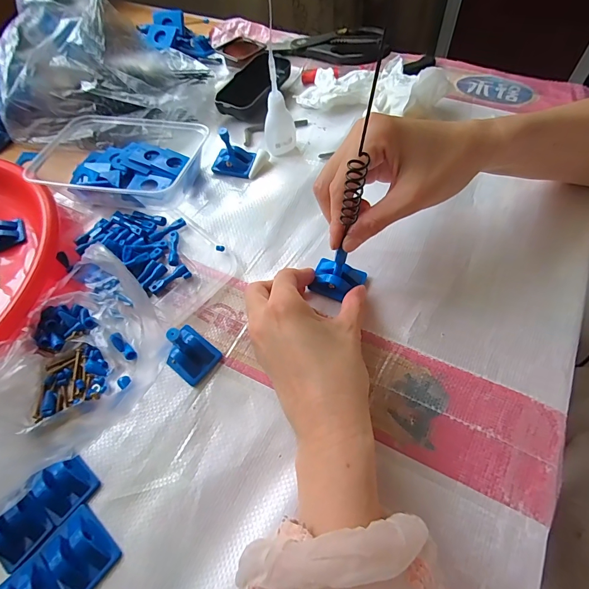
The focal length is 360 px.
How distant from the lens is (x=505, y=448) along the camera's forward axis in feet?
0.80

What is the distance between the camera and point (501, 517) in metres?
0.23

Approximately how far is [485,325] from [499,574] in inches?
6.38

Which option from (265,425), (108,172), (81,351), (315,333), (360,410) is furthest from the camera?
(108,172)

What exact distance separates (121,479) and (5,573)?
0.08 meters

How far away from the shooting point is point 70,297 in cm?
30.9

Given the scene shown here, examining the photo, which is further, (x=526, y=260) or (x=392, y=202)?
(x=526, y=260)

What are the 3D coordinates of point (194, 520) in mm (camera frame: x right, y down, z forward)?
(-66, 148, 238)

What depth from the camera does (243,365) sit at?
290 millimetres

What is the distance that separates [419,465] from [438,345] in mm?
90

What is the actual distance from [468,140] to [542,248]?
149 millimetres

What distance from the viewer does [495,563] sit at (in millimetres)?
213

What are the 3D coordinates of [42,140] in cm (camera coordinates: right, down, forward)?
(-30.9, -18.8, 44.5)

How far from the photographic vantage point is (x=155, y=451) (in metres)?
0.26

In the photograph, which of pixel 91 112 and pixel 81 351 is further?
pixel 91 112

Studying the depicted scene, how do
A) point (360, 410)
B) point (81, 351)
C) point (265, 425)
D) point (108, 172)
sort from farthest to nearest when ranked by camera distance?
point (108, 172) → point (81, 351) → point (265, 425) → point (360, 410)

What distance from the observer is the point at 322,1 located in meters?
1.33

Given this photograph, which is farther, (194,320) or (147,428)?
(194,320)

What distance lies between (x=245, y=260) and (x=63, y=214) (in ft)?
0.71

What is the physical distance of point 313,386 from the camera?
0.22 m

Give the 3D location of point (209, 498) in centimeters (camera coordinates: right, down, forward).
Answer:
(-5.7, 13.7, 24.5)

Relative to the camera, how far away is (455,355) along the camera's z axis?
27.9cm

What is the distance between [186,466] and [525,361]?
259mm
